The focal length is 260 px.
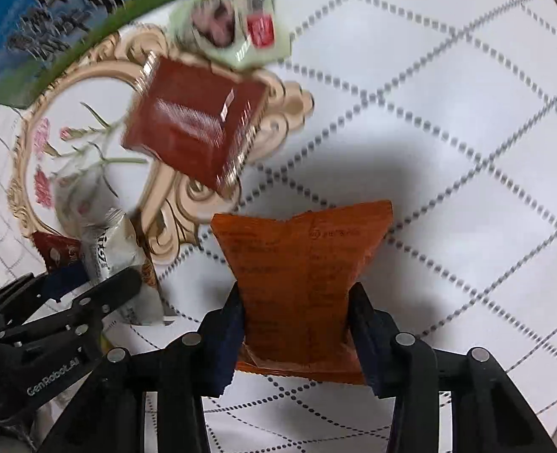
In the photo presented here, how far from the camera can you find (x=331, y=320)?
8.9 centimetres

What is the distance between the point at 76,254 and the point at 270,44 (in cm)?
20.3

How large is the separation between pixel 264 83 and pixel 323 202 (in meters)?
0.072

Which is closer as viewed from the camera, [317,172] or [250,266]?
[250,266]

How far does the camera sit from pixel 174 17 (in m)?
0.128

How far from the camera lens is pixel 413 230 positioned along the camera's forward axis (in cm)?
11.7

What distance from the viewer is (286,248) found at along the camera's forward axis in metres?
0.091

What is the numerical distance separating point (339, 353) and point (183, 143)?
0.137 m

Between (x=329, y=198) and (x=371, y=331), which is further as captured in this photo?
(x=329, y=198)

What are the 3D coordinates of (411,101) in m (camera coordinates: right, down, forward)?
(0.064, -0.062, 0.106)

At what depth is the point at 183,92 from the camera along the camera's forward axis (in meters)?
0.138

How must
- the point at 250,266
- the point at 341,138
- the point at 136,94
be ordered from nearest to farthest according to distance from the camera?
the point at 250,266 → the point at 341,138 → the point at 136,94

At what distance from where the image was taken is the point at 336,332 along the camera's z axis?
0.295ft

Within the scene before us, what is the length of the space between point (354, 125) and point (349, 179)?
28 millimetres

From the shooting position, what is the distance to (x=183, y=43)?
0.132 metres

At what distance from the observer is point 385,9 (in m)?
0.098

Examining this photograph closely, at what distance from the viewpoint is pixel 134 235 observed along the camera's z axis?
0.161 meters

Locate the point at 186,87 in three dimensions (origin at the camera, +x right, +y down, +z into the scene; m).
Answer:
(-0.057, -0.083, 0.137)

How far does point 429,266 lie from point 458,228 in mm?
24

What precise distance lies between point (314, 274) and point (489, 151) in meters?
0.108

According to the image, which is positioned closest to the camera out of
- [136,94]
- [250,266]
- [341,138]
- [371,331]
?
[371,331]

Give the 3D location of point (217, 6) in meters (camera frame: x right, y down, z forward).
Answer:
(-0.043, -0.141, 0.122)
